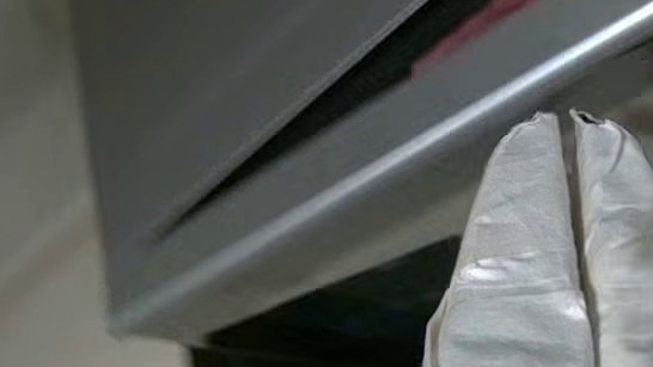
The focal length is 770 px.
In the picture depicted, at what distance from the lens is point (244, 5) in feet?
1.220

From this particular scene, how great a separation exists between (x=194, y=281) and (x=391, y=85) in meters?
0.121

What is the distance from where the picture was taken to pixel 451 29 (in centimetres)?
28.3

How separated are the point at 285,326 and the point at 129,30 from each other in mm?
180

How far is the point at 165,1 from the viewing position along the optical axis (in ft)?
1.401

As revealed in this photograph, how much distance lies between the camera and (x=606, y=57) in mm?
231

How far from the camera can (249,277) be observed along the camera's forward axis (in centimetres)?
34.1

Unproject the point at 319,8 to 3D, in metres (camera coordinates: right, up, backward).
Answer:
(-0.001, 0.073, -0.329)

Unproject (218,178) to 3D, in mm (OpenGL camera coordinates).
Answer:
(-44, 2, -345)

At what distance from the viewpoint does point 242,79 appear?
1.159 ft

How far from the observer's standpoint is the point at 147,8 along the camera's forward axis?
1.441 feet

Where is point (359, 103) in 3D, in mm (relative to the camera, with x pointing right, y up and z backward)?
(14, 31, -300)

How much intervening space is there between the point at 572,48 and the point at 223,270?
0.574ft

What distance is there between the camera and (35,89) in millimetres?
794

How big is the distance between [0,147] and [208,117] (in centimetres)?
55.8

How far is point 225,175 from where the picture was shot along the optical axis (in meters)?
0.344

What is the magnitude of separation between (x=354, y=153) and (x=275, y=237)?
5.0 cm

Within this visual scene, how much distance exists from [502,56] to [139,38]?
240 millimetres
